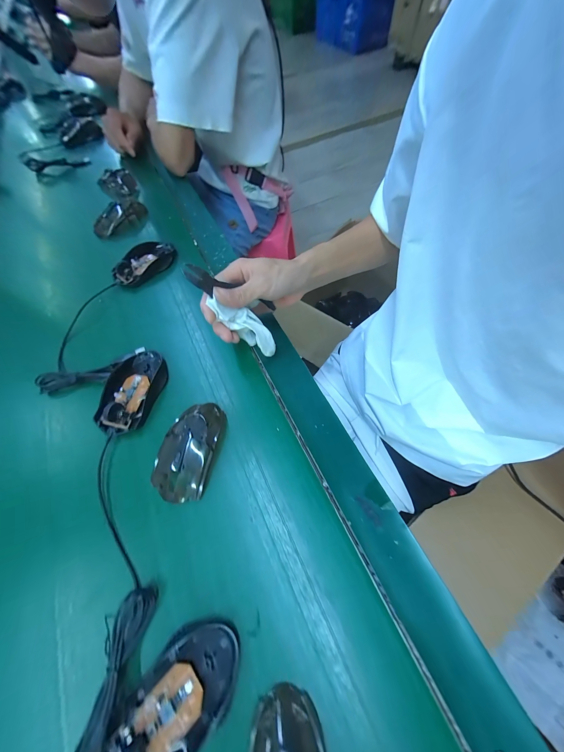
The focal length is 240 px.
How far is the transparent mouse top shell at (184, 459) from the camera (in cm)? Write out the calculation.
Edges: (208, 402), (172, 503)
Real span ~ 12.1 cm
Apparent span = sqrt((208 - 172)**2 + (503 - 402)**2) = 107 px
Depth = focal length * real span / apparent span = 240 * 12.1 / 107 = 27.1 cm
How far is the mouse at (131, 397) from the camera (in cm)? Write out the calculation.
Edges: (154, 350), (108, 434)
Real span ~ 12.3 cm
Apparent span = sqrt((154 - 108)**2 + (434 - 350)**2) = 96 px
Depth = focal length * real span / apparent span = 240 * 12.3 / 96 = 30.8 cm
